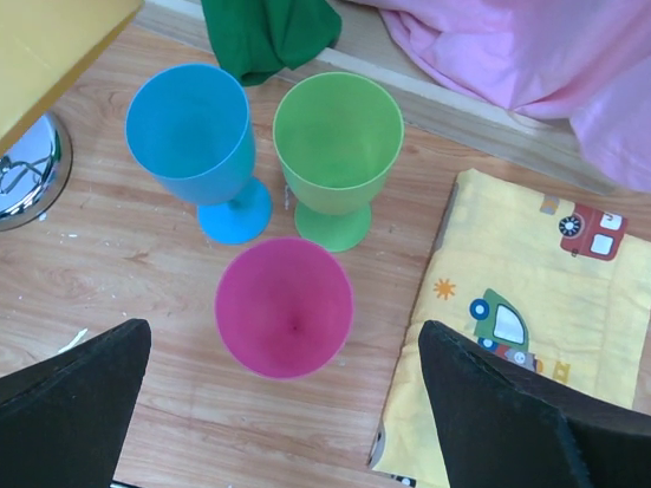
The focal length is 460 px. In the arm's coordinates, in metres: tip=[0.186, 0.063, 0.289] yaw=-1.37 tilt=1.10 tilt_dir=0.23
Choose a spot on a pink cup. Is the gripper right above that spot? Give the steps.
Pink cup: at (284, 308)
Going straight down, the gripper lands at: (303, 358)
Offset right in the picture ≈ -0.017 m
Offset up in the picture ≈ 0.040 m
Picture right, in the arm's axes = (cos(yaw), sin(yaw)) = (cos(-1.37), sin(-1.37)) = (0.199, -0.980)
Picture up, in the arm's axes = (-sin(yaw), cos(yaw)) = (0.980, 0.199)
Move = offset right · picture right + offset up · picture up = -0.017 · (0.199, -0.980) + 0.040 · (0.980, 0.199) = (0.036, 0.025) m
New position = tip + move = (0.186, 0.063) + (0.036, 0.025) = (0.222, 0.088) m
Distance to move = √(0.036² + 0.025²) = 0.044 m
Lined up (within 0.02 m)? 0.044 ≥ 0.02, so no
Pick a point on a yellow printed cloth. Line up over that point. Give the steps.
Yellow printed cloth: at (540, 277)
Going straight down, the gripper lands at: (303, 358)
Offset right in the picture ≈ 0.212 m
Offset up in the picture ≈ 0.080 m
Picture right, in the arm's axes = (cos(yaw), sin(yaw)) = (cos(-1.37), sin(-1.37)) = (0.199, -0.980)
Picture up, in the arm's axes = (-sin(yaw), cos(yaw)) = (0.980, 0.199)
Move = offset right · picture right + offset up · picture up = 0.212 · (0.199, -0.980) + 0.080 · (0.980, 0.199) = (0.121, -0.192) m
New position = tip + move = (0.186, 0.063) + (0.121, -0.192) = (0.307, -0.129) m
Distance to move = √(0.121² + (-0.192)²) = 0.227 m
Lined up before the move (within 0.02 m)? 0.227 ≥ 0.02, so no
